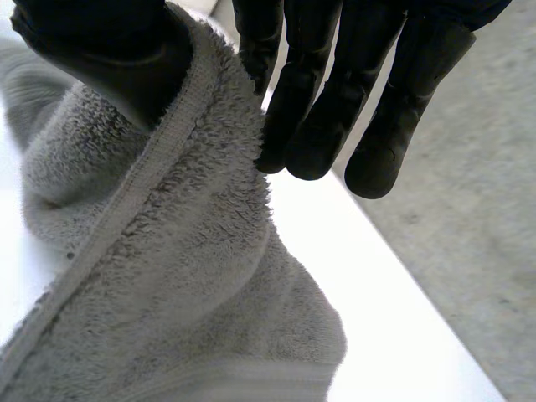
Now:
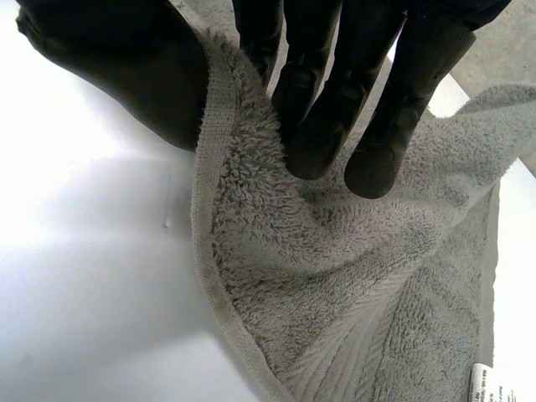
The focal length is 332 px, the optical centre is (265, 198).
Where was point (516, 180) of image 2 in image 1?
[325, 199]
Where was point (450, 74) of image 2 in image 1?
hidden
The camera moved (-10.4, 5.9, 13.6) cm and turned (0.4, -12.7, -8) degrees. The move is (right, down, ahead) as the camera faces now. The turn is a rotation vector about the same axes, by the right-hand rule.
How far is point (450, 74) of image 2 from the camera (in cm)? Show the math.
Match in image 1: hidden, so can't triangulate
Depth ≈ 64.2 cm
